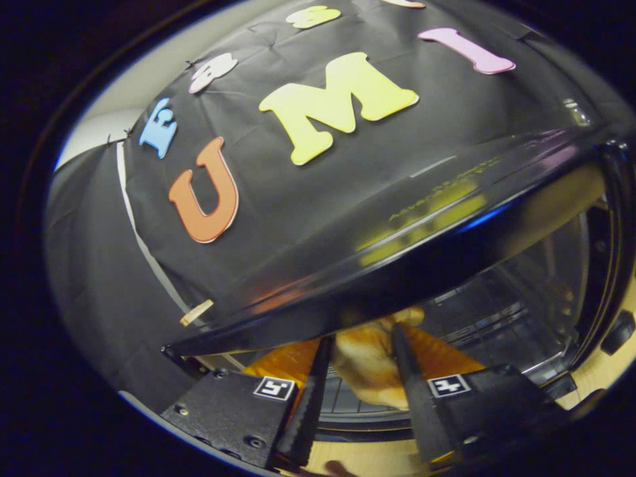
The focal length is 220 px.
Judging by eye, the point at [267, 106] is 48.9 cm from the camera.
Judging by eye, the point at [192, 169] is 59.9 cm from the camera.
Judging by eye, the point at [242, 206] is 56.5 cm from the camera.
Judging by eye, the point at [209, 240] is 62.2 cm from the camera.
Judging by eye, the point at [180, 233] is 65.8 cm from the camera.
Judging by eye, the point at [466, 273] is 5.9 cm from the camera.
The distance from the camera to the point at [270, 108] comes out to 48.8 cm.
